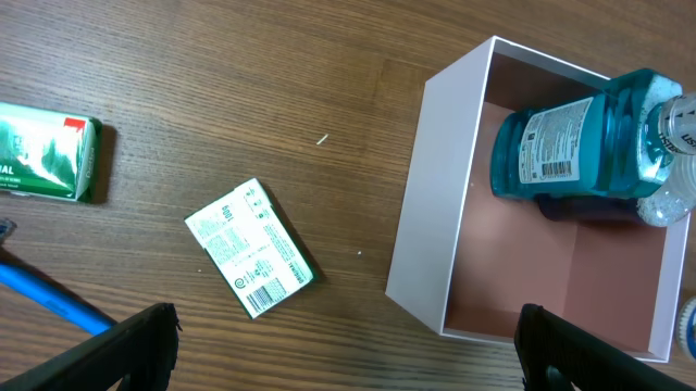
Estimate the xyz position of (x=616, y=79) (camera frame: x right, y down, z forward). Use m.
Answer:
(0.171, -0.074, 0.223)

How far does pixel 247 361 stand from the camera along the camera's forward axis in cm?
27.2

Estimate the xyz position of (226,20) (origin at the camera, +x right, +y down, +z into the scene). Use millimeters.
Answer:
(-94, -136, 271)

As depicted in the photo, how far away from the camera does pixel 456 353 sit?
1.035 ft

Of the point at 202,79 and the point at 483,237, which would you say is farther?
the point at 483,237

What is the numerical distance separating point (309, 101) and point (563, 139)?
0.623 ft

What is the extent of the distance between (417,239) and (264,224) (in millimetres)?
110

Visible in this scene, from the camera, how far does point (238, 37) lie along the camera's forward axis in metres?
0.273

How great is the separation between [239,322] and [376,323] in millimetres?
111

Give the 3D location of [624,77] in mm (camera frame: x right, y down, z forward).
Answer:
(171, -74, 217)

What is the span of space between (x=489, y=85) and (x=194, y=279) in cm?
27.9

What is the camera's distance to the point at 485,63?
0.723 feet

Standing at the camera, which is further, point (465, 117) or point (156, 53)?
point (156, 53)

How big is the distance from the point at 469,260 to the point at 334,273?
124 mm

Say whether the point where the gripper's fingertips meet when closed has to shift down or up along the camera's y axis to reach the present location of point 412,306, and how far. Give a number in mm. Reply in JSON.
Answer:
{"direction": "down", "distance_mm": 44}

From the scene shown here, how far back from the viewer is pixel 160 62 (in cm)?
25.9

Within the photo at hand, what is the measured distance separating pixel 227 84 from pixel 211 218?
10.6 centimetres

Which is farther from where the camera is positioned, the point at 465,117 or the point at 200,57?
the point at 200,57

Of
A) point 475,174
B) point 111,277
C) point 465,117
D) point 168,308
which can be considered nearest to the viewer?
point 168,308

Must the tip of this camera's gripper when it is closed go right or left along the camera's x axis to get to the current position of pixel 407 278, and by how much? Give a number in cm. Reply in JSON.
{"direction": "right", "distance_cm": 4.4}

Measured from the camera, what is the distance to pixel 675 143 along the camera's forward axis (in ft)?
0.596

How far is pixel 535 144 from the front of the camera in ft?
0.884

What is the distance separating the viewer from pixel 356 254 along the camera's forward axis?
0.294 m

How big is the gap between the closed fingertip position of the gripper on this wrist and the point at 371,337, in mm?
219

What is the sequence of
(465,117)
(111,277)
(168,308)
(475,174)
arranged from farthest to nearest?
(475,174) > (111,277) > (465,117) > (168,308)

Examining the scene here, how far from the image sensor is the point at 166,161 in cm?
26.0

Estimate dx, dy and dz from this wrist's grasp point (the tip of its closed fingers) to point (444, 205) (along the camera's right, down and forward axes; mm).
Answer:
(64, -27, 137)
